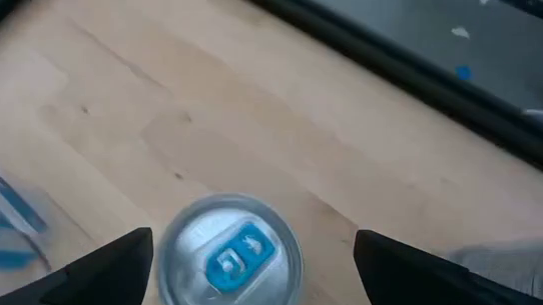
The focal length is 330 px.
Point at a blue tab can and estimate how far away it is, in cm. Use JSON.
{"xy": [229, 259], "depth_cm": 11.2}
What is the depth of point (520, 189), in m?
0.226
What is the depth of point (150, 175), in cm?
26.6
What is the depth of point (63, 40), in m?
0.315
